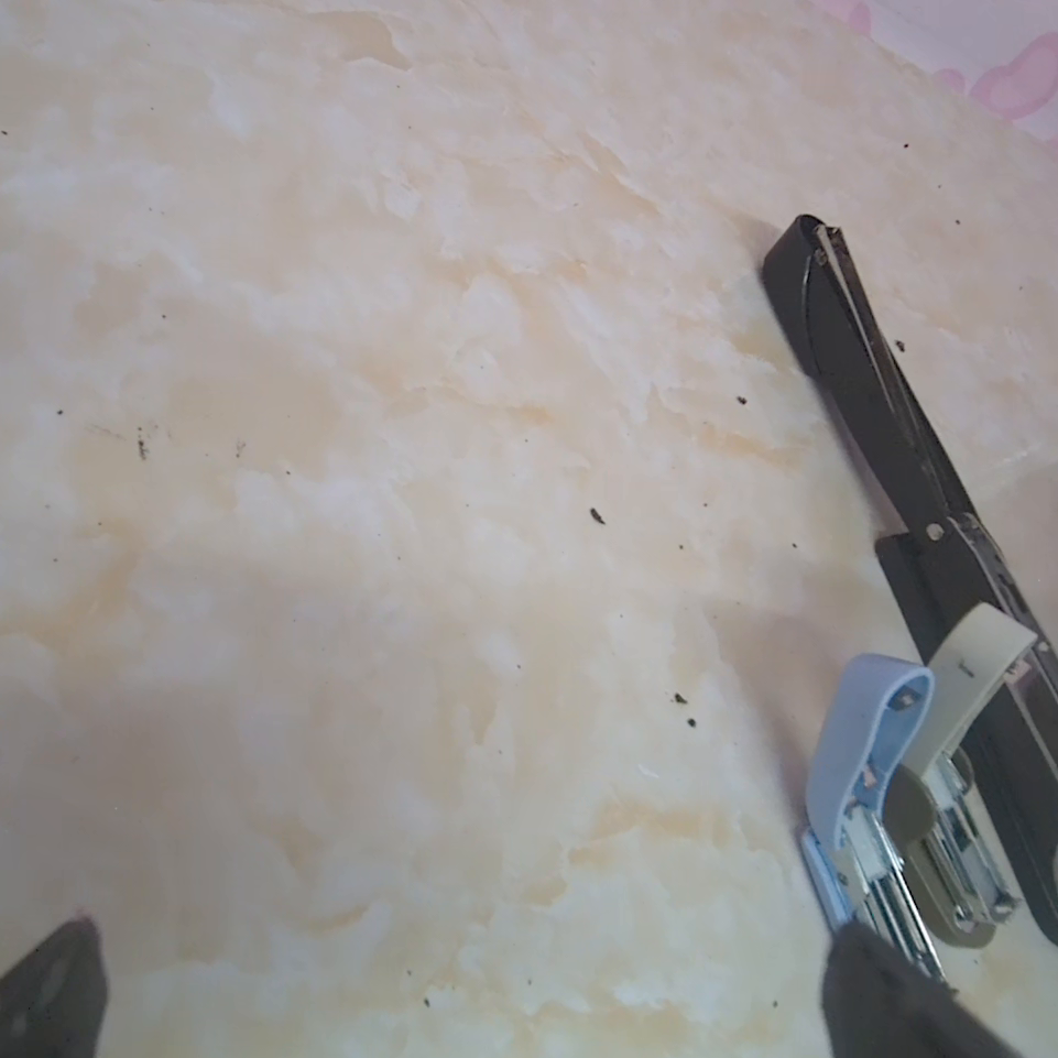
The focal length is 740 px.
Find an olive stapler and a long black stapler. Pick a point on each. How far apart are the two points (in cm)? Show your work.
Olive stapler: at (961, 685), depth ≈ 21.4 cm
Long black stapler: at (904, 432), depth ≈ 29.7 cm
Offset across the image ≈ 8.7 cm
Depth offset = 29.7 − 21.4 = 8.3 cm
Total distance = √(offset across the image² + depth offset²) = √(8.7² + 8.3²) = 12.0 cm
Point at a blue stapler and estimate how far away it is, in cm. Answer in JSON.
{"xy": [857, 754], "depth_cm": 21.2}
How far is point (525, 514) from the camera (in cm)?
24.7
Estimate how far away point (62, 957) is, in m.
0.086
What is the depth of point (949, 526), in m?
0.286
